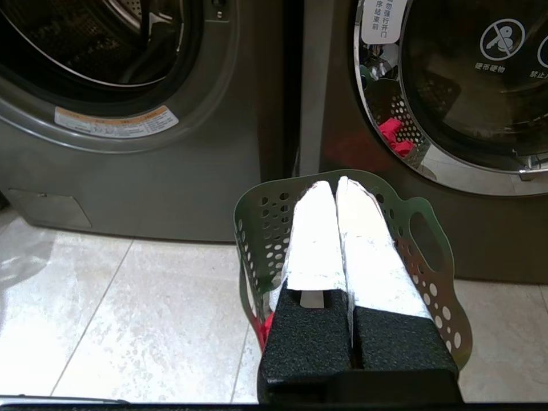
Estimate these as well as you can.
(1) Can you see whether the surface at (117, 218) or the surface at (386, 89) is farther from the camera?
Solution: In terms of distance to the camera, between the surface at (117, 218) and the surface at (386, 89) the larger belongs to the surface at (117, 218).
(2) Determine whether the surface at (508, 54) is located at a distance greater than 70 centimetres from the camera.
Solution: no
(3) Any idea how far the surface at (5, 229) is from the surface at (36, 214)? A rough figure will do.
Solution: The distance from the surface at (5, 229) to the surface at (36, 214) is 12 centimetres.
